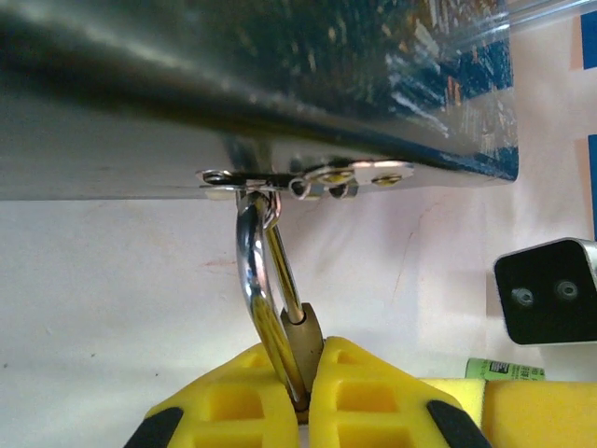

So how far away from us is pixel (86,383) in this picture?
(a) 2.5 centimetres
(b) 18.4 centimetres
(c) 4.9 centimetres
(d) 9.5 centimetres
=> (d)
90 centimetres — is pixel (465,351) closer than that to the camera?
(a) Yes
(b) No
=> (a)
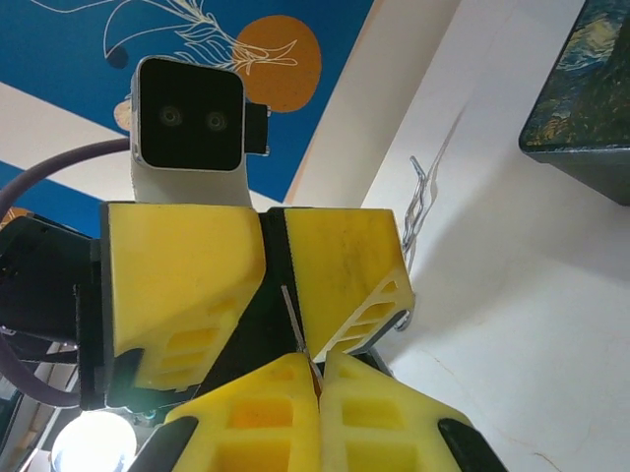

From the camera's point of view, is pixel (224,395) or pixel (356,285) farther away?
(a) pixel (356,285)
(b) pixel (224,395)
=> (a)
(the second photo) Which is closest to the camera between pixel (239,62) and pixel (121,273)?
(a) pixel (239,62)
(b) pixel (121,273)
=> (b)
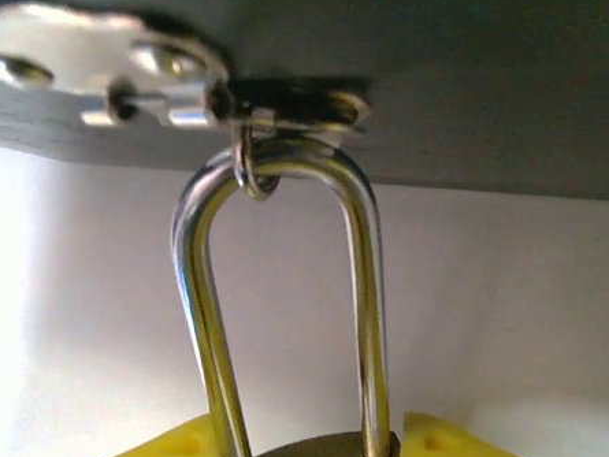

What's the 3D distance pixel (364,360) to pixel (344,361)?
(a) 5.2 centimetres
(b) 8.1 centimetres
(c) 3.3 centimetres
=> (c)
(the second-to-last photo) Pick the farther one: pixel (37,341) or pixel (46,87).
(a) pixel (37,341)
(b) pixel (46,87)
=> (b)
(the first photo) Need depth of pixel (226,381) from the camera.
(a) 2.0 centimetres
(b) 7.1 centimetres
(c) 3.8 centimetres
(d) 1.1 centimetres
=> (b)
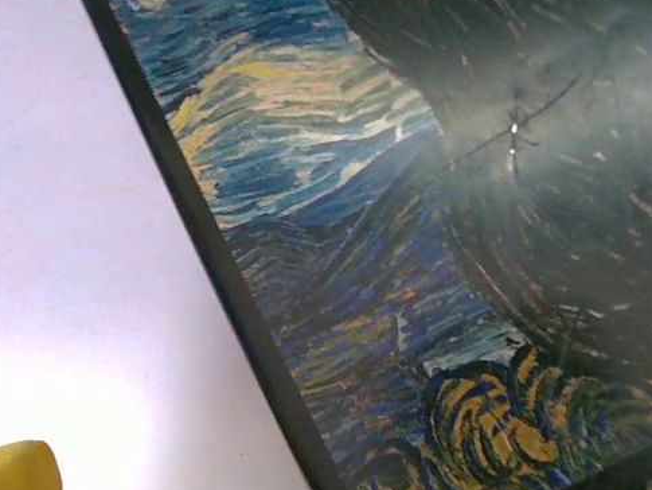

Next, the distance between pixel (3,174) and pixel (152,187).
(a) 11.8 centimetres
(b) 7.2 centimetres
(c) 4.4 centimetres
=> (b)
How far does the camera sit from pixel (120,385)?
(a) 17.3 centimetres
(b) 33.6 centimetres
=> (a)
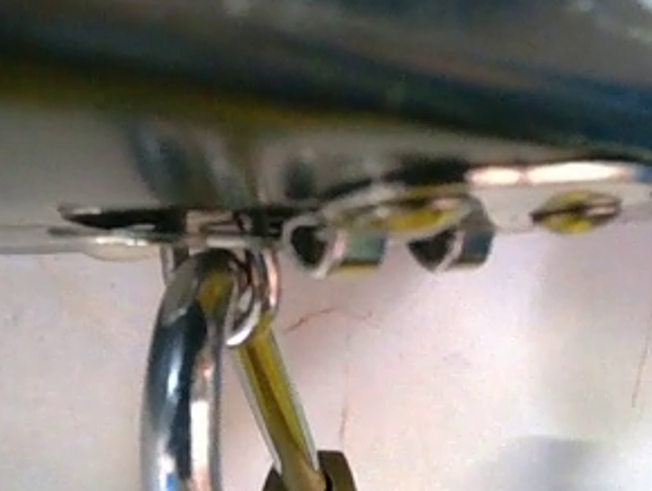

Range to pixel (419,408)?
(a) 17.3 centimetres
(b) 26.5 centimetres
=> (a)
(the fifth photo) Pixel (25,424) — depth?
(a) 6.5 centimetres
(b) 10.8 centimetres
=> (b)
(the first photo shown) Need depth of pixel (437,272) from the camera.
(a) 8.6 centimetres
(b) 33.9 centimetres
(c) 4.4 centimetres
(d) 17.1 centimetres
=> (b)
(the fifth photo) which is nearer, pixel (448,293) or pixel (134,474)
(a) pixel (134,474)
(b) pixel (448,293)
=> (a)
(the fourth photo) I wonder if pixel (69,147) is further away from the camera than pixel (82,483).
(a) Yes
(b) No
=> (a)
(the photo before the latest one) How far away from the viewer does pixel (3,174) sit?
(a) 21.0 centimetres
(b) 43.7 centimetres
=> (a)
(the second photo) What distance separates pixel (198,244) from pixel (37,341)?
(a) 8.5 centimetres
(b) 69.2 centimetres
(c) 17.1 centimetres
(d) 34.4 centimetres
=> (c)
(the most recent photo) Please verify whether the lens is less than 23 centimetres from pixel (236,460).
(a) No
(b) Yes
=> (b)
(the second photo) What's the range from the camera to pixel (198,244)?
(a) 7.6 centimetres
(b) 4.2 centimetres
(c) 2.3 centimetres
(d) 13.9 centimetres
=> (a)
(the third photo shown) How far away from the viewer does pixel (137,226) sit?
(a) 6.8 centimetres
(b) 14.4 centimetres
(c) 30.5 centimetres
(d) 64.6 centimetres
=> (b)
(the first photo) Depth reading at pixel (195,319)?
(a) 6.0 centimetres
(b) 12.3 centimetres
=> (b)
